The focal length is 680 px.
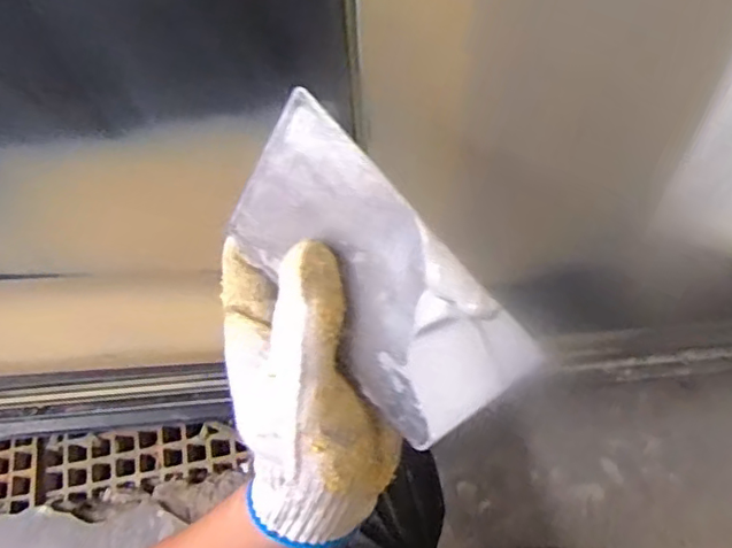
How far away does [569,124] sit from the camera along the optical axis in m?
0.33

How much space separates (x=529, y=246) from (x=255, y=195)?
7.18 inches

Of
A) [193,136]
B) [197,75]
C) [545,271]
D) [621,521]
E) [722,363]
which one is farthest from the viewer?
[621,521]

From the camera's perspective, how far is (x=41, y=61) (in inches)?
12.48

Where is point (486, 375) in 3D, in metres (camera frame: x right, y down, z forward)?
(0.047, 0.039, 0.264)

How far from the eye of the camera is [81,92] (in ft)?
1.12

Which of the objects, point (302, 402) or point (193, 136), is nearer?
point (302, 402)

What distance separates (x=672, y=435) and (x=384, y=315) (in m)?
0.88

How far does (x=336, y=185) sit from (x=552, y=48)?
0.383 ft

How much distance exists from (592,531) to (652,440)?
0.530 feet

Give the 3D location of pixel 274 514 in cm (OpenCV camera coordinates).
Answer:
(-4.3, 11.3, 32.1)

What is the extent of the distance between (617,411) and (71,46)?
3.086 ft

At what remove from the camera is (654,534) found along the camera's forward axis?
955 mm

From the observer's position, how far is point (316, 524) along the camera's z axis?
0.32 metres

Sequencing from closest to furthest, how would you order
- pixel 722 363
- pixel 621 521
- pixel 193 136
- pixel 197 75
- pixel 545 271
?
pixel 197 75
pixel 193 136
pixel 545 271
pixel 722 363
pixel 621 521

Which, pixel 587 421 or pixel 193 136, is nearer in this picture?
pixel 193 136

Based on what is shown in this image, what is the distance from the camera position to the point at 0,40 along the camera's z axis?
0.30 meters

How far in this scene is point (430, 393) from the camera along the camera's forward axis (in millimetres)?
279

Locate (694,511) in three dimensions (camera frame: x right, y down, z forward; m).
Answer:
(0.462, 0.335, 0.953)

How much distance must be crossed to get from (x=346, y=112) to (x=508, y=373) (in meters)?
0.16

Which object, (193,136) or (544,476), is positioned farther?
(544,476)

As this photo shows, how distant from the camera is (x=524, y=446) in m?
1.03

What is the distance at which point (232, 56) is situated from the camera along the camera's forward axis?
319 millimetres
